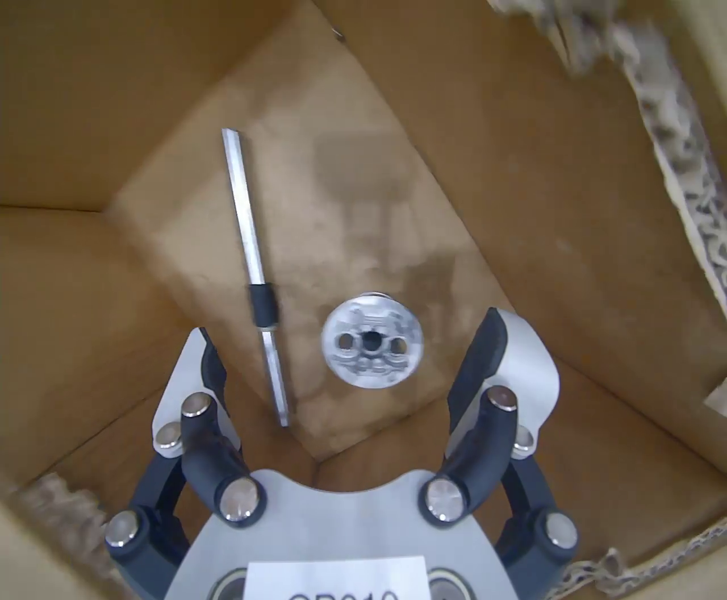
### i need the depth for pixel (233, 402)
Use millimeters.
Roughly 223mm from the viewpoint.

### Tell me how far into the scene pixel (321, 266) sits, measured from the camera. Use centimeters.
Roughly 21.9cm.

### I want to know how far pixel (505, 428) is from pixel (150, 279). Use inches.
About 9.9in.

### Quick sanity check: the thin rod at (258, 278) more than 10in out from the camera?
No

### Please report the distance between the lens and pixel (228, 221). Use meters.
0.216m, roughly.

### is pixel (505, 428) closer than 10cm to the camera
Yes

